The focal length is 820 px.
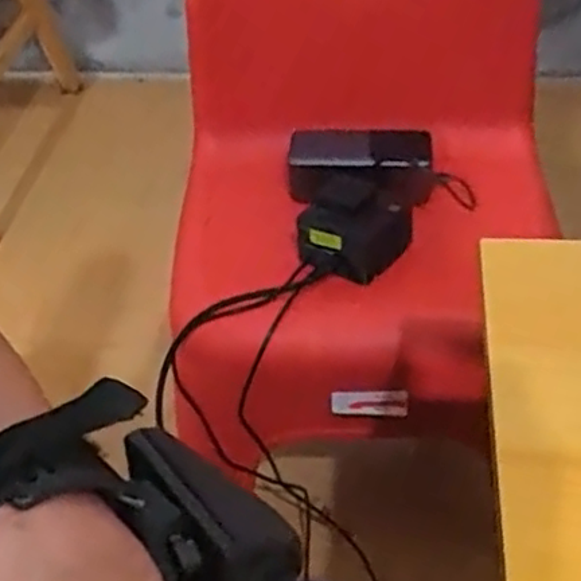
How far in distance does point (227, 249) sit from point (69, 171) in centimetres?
73.7

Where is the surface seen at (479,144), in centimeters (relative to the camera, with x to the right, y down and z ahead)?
(19.4, -15.0, 83.9)

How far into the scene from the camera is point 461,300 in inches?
25.29

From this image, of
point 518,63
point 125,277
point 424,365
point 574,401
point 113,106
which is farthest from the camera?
point 113,106

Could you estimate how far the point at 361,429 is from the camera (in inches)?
27.10

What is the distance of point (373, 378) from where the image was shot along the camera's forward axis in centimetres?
65.6

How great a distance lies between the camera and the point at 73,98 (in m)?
1.51

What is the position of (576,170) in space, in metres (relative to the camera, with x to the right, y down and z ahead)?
(0.482, -0.203, 1.374)

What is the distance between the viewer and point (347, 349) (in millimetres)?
653

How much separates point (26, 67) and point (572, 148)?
0.96 meters

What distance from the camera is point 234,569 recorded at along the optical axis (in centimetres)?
23.7

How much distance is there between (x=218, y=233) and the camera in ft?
2.63

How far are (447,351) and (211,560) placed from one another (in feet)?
1.38

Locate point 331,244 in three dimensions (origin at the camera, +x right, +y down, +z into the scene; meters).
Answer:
(0.034, -0.038, 0.671)

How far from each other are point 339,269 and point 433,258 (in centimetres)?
7.9

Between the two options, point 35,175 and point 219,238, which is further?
point 35,175

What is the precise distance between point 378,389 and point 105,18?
3.221 ft

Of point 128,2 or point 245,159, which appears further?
point 128,2

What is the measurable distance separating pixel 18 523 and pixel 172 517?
0.05m

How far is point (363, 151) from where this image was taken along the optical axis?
739 mm

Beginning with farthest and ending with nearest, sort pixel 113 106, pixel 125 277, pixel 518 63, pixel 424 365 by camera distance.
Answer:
pixel 113 106 → pixel 125 277 → pixel 518 63 → pixel 424 365

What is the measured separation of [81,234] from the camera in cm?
138.9
